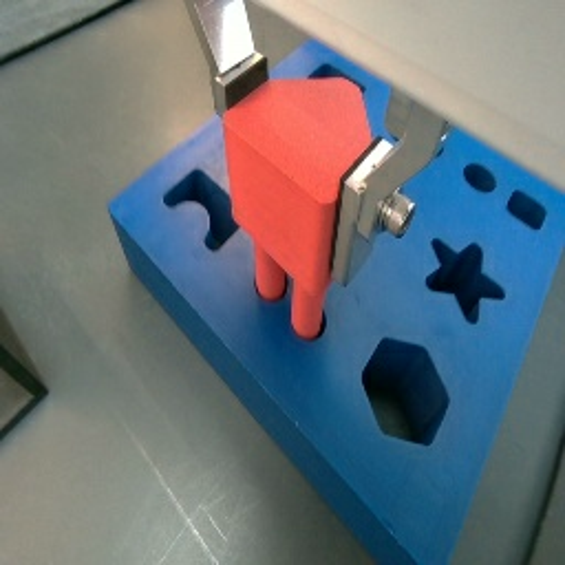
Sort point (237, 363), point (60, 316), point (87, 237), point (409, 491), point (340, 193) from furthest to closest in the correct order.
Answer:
1. point (87, 237)
2. point (60, 316)
3. point (237, 363)
4. point (409, 491)
5. point (340, 193)

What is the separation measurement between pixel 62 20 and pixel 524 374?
1.717ft

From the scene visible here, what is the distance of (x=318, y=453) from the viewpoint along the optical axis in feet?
0.53

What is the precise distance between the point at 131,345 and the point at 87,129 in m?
0.19

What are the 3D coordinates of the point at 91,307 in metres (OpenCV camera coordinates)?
(-0.132, 0.014, 0.244)

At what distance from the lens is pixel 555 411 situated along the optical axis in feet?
0.73

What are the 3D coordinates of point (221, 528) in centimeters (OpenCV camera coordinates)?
(-3.0, 10.2, 18.8)

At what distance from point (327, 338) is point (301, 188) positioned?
0.08 m

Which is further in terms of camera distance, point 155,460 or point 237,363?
point 155,460

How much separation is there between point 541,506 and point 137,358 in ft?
0.83

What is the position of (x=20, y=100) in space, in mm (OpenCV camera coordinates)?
(-255, -137, 341)

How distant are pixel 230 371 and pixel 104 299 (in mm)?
113

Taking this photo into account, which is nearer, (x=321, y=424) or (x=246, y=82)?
(x=246, y=82)

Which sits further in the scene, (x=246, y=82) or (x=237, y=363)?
(x=237, y=363)

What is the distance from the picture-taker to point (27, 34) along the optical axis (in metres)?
0.38

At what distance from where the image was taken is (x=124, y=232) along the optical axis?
0.21 metres

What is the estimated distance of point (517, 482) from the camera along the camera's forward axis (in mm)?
203

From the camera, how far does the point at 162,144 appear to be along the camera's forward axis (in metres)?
0.32

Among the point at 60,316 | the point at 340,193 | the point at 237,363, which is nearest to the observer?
the point at 340,193

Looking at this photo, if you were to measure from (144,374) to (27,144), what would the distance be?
0.721 ft

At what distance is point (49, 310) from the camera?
24.2 centimetres

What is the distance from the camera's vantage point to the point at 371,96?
28.1 cm

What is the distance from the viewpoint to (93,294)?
0.25m
